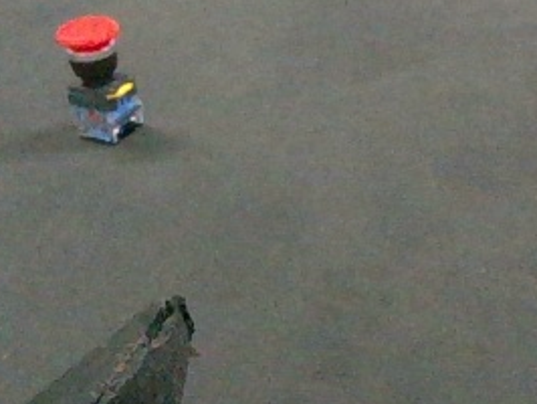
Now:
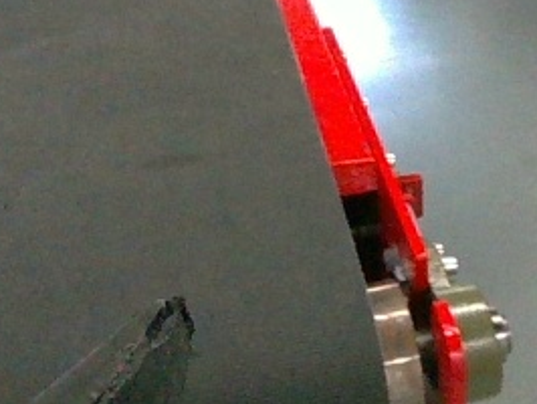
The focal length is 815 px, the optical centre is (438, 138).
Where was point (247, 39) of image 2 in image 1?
out of view
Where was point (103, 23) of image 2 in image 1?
[464, 60]
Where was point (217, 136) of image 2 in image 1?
out of view
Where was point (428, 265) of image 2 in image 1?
out of view
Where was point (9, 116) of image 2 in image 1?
[377, 168]
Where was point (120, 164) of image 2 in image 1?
[508, 262]
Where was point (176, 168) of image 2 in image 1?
out of view
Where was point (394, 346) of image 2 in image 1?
out of view
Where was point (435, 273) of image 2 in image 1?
out of view
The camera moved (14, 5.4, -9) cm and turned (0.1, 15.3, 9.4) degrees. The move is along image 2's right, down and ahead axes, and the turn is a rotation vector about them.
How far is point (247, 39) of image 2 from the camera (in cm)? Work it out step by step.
In image 1: out of view, so can't triangulate
Depth ≈ 70.9 cm
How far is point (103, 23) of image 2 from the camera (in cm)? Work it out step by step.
In image 1: (464, 60)
Lens distortion: small
With the camera's turn undone = (464, 60) rotated by (-0.1, -15.3, -9.4) degrees = (230, 74)
Shift in x = 230 - 103 = 127 px
Pixels from centre = 230 - 438 = -208 px
Depth = (focal length × move right - pixels from centre × move ahead) / shift = (815 × 14 - (-208) × (-9)) / 127 = (11410 - 1872) / 127 = 9538 / 127 = 75.1 cm
